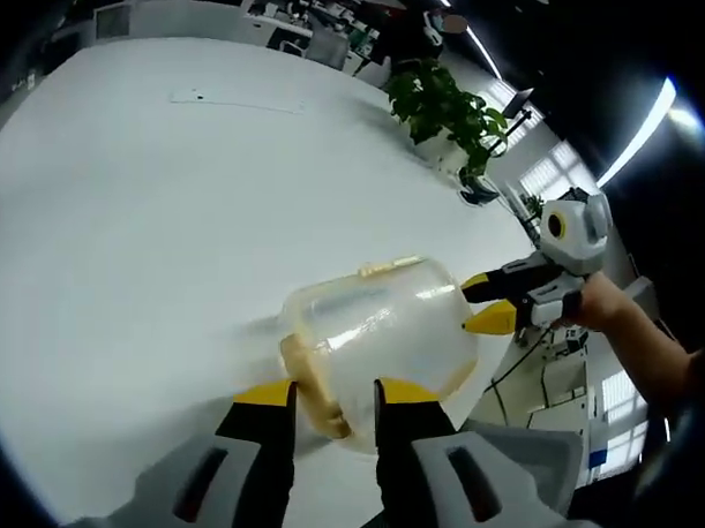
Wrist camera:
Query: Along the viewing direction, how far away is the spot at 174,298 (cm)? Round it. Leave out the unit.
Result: 15
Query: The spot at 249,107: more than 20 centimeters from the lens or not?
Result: Yes
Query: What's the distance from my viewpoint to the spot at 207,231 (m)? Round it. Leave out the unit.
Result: 0.19
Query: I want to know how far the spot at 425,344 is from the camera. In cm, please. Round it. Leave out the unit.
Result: 17
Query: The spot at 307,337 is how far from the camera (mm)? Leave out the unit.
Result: 122
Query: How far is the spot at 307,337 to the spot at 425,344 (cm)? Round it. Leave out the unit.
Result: 9
